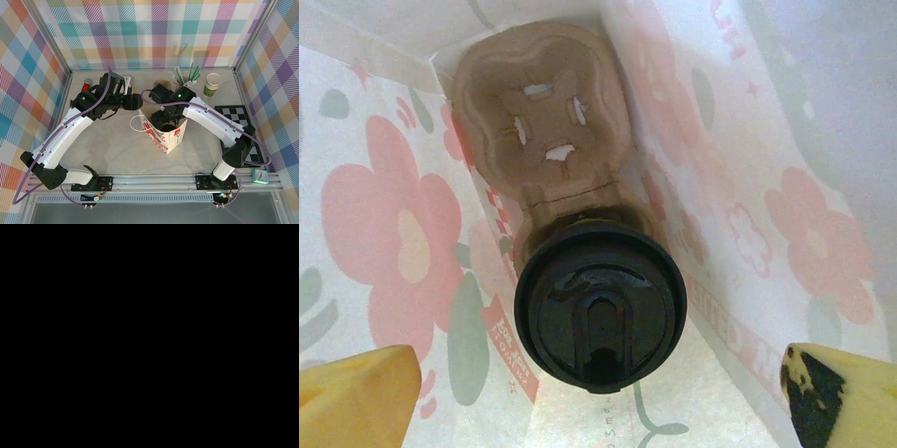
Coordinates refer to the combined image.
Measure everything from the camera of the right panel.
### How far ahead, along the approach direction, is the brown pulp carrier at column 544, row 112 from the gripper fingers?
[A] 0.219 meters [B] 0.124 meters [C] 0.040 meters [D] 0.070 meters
[A]

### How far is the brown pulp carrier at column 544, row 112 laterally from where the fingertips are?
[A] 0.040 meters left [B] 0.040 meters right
[A]

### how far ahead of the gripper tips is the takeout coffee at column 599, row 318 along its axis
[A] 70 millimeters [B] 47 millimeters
[A]

